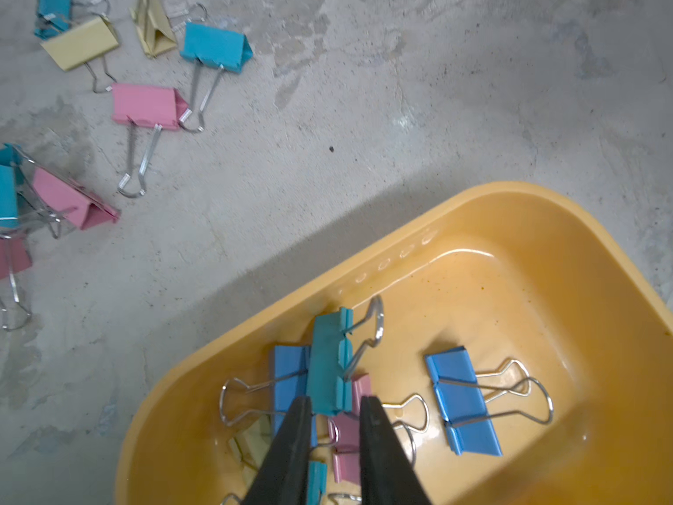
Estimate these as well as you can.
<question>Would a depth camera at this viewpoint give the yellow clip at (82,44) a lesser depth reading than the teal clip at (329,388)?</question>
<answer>no</answer>
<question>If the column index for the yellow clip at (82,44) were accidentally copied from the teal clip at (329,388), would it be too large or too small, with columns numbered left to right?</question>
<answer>too large</answer>
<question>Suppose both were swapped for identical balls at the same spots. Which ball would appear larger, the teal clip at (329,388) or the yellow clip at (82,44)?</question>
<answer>the teal clip</answer>
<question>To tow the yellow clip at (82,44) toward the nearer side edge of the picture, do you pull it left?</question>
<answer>yes</answer>
